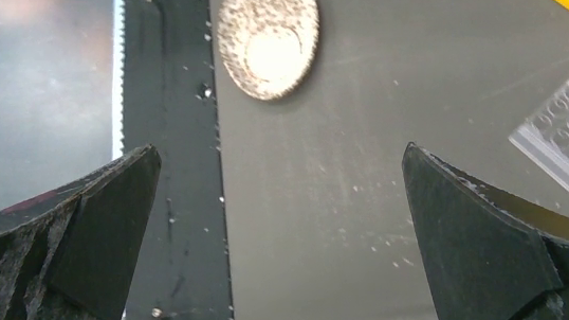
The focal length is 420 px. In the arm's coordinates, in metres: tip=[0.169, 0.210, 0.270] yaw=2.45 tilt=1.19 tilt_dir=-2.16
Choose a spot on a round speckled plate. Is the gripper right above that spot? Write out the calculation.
Round speckled plate: at (268, 19)
Where the gripper would land: (346, 202)
Gap right in the picture ≈ -0.080 m
Gap up in the picture ≈ 0.200 m
Picture right, in the arm's axes = (cos(yaw), sin(yaw)) = (cos(2.45), sin(2.45)) = (-0.770, 0.638)
Picture up, in the arm's axes = (-sin(yaw), cos(yaw)) = (-0.638, -0.770)
Move = gap right × picture right + gap up × picture up = -0.080 × (-0.770, 0.638) + 0.200 × (-0.638, -0.770) = (-0.066, -0.205) m
New position = tip + move = (0.169, 0.210) + (-0.066, -0.205) = (0.103, 0.005) m
Length of the move = √((-0.066)² + (-0.205)²) = 0.215 m
Lined up (within 0.02 m)? 0.215 ≥ 0.02, so no
